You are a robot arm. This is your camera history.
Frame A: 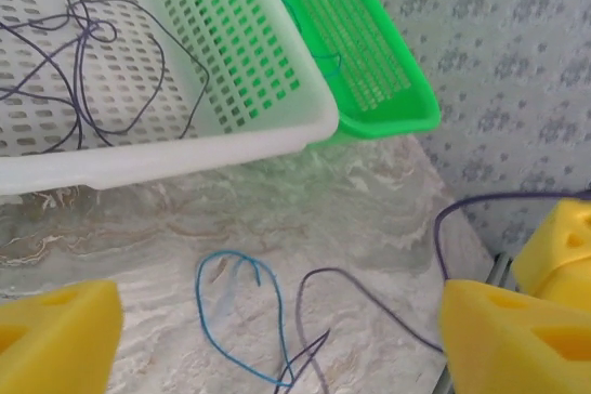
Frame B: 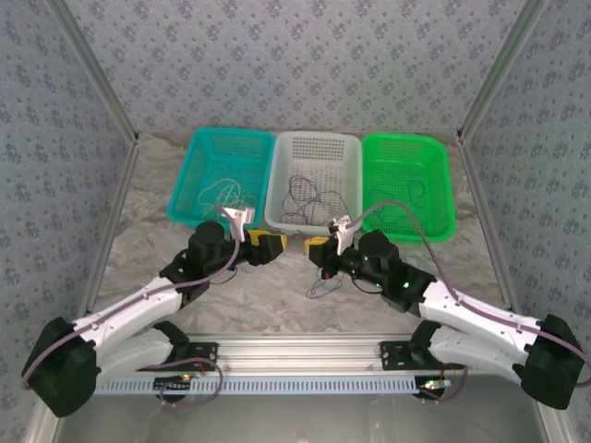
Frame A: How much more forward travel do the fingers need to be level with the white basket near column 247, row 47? ~27.7 cm
